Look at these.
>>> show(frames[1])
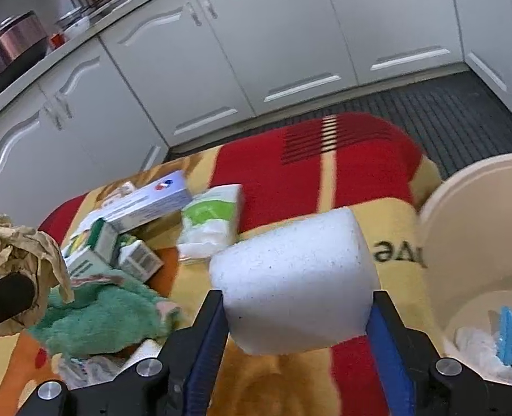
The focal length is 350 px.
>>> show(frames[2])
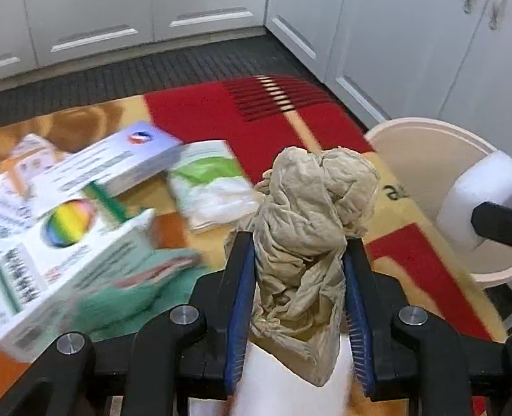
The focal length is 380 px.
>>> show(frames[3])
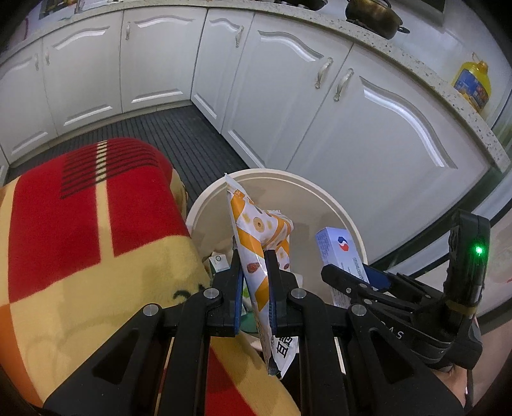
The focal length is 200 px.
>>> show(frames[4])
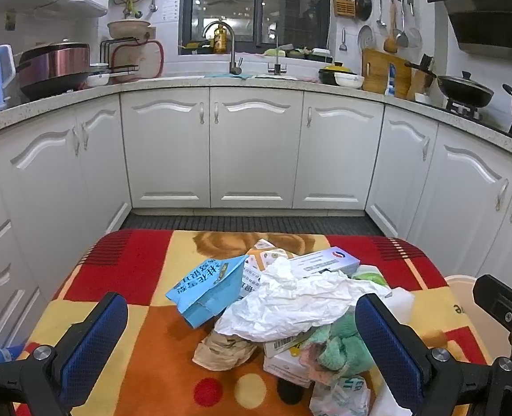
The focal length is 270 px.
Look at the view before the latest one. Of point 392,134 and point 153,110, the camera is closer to point 392,134.
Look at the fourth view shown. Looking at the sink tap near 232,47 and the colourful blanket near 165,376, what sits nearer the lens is the colourful blanket.
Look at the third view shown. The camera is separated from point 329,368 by 4.1 cm.
